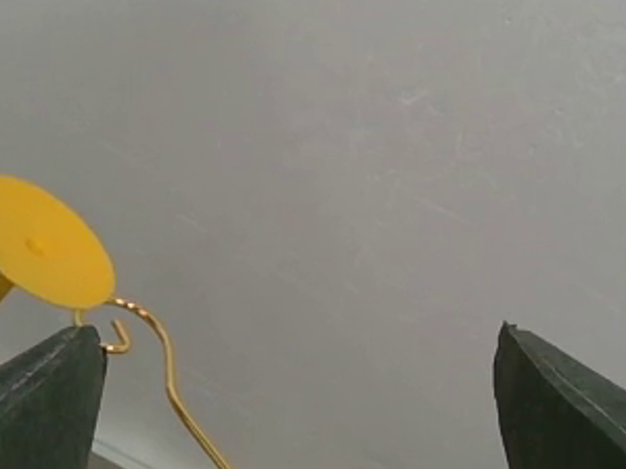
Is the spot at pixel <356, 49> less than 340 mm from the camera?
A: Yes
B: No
B
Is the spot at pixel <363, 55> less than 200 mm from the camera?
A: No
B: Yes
A
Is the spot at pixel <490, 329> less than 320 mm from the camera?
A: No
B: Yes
A
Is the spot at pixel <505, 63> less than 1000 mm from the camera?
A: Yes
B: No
A
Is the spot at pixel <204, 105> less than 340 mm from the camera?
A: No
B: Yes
A
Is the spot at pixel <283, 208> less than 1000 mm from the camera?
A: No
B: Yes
B
